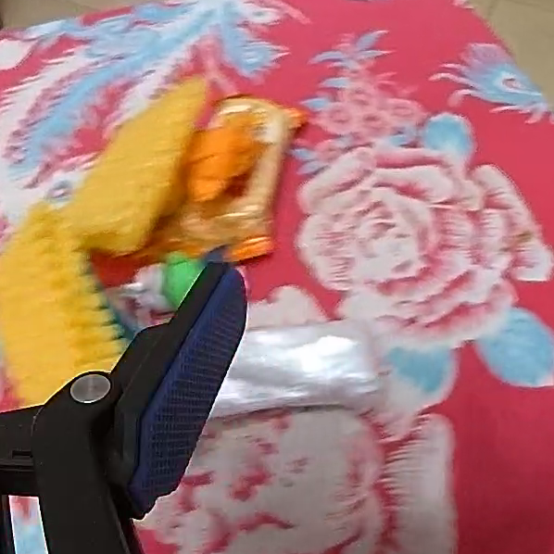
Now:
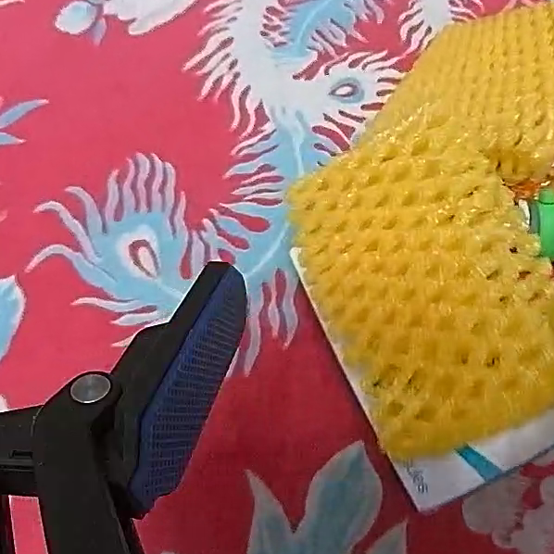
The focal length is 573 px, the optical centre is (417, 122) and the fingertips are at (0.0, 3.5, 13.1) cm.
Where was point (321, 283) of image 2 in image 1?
[6, 354]
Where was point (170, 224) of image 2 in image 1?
out of view
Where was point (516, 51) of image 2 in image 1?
[132, 144]
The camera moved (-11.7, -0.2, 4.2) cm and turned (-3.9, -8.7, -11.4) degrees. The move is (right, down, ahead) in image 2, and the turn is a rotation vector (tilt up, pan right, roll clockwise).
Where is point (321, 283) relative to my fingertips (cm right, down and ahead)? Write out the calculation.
Same point in image 1: (6, 354)
Lens distortion: too large to triangulate
Depth by eye ≈ 14.7 cm
Right of the camera ≈ -2.6 cm
Down from the camera ≈ 4.3 cm
Offset = (right, down, depth) - fingertips = (-2.6, 4.3, 14.7) - (0.0, 3.5, 13.1) = (-2.6, 0.8, 1.6) cm
If I closed now, would that point be between the fingertips? maybe
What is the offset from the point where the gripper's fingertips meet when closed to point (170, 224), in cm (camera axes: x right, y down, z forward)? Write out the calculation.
Same point in image 1: out of view, so can't triangulate
Depth by eye ≈ 18.6 cm
Right of the camera ≈ -8.7 cm
Down from the camera ≈ 3.6 cm
Offset = (right, down, depth) - fingertips = (-8.7, 3.6, 18.6) - (0.0, 3.5, 13.1) = (-8.7, 0.1, 5.5) cm
If I closed now, would that point be between the fingertips? no
